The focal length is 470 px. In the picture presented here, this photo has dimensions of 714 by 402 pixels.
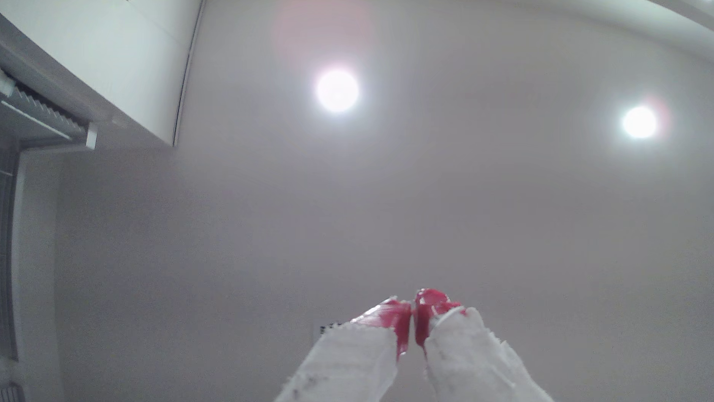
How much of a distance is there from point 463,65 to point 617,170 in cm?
47.7

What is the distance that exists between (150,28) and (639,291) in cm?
129.6

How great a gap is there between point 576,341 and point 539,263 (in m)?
0.23

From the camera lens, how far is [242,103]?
41.44 inches

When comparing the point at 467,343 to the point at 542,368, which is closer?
the point at 467,343

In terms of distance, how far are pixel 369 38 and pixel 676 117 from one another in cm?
91.7

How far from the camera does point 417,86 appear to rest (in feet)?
3.47

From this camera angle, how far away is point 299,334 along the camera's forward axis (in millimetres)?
983

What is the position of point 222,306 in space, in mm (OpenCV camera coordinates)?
(-303, 236, 993)

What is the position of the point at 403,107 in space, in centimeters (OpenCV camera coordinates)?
(10.6, -21.4, 104.9)

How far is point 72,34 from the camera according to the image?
53.1 centimetres

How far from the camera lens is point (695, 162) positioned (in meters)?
1.03

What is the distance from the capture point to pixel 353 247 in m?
1.01

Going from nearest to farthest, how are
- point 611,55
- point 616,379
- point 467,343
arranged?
point 467,343 < point 616,379 < point 611,55

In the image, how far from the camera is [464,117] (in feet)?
3.43

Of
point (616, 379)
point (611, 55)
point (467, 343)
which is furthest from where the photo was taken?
point (611, 55)

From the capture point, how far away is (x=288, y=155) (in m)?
1.04

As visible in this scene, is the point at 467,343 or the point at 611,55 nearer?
the point at 467,343

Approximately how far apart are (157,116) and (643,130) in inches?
47.63

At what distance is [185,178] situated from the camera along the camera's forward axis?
1.03 metres

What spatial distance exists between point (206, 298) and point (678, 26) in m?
1.63

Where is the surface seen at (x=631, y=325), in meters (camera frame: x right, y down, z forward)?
(0.698, 0.317, 0.972)
